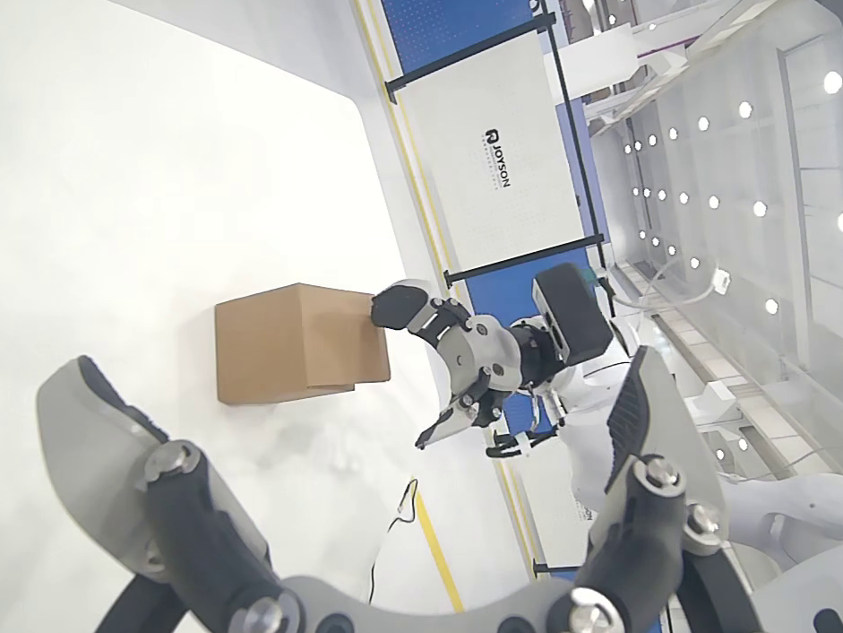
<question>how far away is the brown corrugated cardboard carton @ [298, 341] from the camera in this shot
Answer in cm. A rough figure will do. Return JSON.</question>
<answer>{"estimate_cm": 31}</answer>
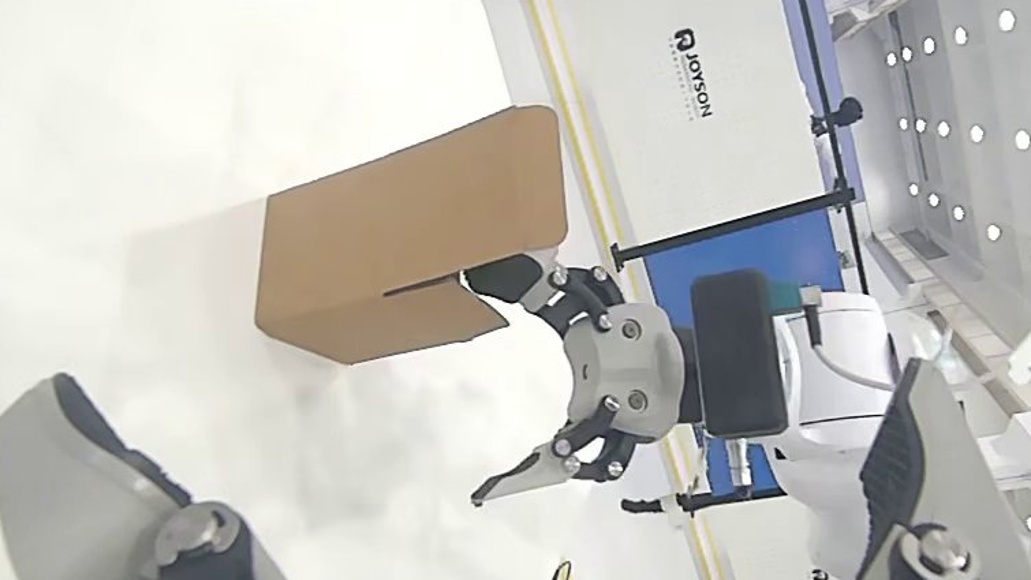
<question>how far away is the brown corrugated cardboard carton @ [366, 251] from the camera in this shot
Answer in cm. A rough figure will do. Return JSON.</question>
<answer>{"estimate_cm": 33}</answer>
